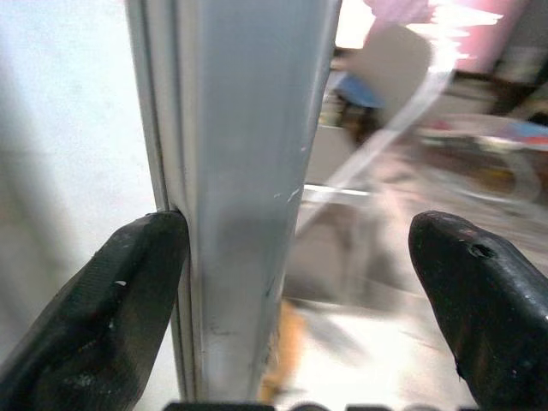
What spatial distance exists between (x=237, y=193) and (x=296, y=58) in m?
0.04

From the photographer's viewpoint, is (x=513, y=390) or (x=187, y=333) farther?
(x=187, y=333)

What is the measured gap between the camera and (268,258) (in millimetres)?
110

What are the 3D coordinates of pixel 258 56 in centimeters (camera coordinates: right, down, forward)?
(-0.4, -3.1, 7.2)

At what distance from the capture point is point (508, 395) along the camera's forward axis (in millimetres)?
64

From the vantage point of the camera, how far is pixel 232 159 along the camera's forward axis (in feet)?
0.28

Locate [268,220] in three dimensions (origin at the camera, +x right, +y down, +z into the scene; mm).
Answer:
(-2, 4, 100)

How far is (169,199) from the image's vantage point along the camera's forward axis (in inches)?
4.01

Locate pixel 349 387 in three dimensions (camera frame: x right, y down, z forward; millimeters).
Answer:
(181, 450, 856)

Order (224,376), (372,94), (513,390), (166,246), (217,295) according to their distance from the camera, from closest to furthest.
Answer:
(513,390)
(166,246)
(217,295)
(224,376)
(372,94)

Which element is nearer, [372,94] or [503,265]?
[503,265]

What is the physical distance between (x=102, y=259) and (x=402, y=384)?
0.98 metres

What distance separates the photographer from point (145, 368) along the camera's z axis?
0.08 m

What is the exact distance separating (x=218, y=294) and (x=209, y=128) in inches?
2.25

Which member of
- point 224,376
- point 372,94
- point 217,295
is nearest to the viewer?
point 217,295

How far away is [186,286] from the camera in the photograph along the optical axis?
109 millimetres

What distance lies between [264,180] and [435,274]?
0.05 metres

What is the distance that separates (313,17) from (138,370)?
8.1 cm

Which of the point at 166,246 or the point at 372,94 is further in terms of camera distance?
the point at 372,94

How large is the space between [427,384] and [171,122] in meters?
1.01

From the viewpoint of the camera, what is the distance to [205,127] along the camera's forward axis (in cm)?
7.9

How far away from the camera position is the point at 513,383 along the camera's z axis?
6.2 cm

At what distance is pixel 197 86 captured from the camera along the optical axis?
0.07 metres
